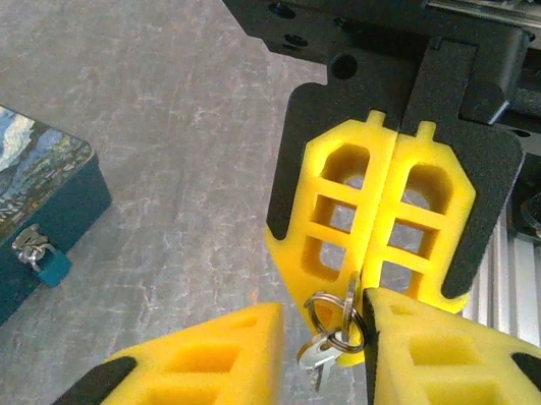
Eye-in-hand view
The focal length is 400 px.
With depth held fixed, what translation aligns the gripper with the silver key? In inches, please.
Left 0.0 inches, down 0.6 inches.

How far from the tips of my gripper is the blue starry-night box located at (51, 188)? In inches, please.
11.7 inches.

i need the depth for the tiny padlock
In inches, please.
12.6 inches.

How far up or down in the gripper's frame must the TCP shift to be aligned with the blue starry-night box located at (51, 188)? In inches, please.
Down 3.2 inches.

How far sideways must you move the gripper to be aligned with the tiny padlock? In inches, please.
Left 8.6 inches.

